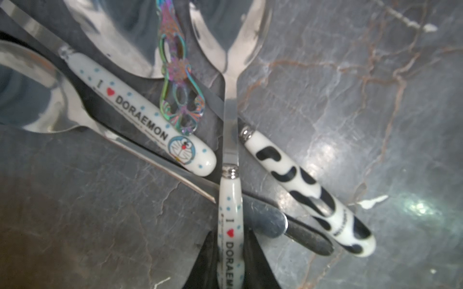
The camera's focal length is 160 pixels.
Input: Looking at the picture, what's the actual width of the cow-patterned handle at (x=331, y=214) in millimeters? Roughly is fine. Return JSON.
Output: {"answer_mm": 13}
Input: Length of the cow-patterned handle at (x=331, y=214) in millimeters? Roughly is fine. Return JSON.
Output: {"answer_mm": 87}
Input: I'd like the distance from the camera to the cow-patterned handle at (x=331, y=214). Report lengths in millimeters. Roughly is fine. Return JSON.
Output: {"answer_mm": 79}
